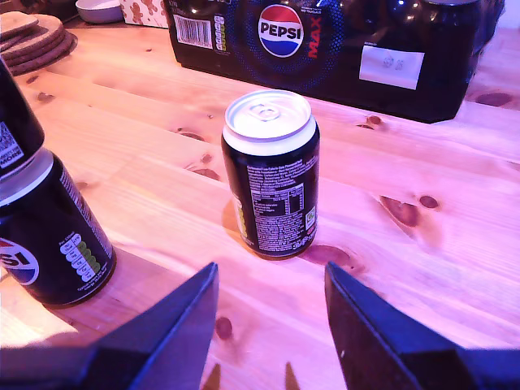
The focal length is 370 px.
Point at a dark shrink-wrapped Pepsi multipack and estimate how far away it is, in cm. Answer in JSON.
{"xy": [340, 49], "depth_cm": 39.5}
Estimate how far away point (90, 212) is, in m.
0.264
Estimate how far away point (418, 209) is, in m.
0.313
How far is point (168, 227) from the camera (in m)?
0.321
